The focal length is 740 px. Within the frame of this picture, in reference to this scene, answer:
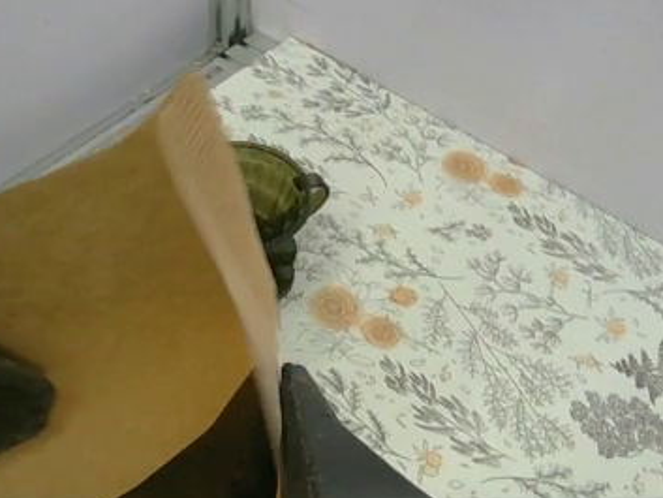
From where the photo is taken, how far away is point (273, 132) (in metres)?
0.681

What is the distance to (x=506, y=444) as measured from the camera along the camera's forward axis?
0.507 meters

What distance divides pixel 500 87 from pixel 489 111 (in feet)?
0.099

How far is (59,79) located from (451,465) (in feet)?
1.540

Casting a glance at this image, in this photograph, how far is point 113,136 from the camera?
2.237 ft

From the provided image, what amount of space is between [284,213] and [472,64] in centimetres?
23.3

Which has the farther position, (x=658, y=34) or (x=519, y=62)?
(x=519, y=62)

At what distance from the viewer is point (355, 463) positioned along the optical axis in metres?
0.093

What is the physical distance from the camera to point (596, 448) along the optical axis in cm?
51.3

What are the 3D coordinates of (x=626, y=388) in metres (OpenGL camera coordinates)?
(0.215, -0.102, -0.547)

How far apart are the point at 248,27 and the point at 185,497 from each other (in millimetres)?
772

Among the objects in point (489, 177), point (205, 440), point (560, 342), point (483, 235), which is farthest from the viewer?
point (489, 177)

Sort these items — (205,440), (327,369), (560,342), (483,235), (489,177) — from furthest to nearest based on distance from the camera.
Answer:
1. (489,177)
2. (483,235)
3. (560,342)
4. (327,369)
5. (205,440)

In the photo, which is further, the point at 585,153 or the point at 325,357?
the point at 585,153

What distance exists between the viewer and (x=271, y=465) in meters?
0.094

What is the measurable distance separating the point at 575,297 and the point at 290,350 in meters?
0.235

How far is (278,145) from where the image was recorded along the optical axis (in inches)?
26.41

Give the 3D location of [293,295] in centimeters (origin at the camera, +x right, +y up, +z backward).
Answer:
(-2.9, -3.7, -56.7)

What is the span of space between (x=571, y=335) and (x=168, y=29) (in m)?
0.479

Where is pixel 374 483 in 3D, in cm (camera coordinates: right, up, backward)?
(0.5, -2.7, -8.5)

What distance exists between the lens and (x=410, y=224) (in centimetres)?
62.7

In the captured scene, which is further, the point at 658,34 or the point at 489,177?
the point at 489,177

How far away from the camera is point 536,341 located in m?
0.565
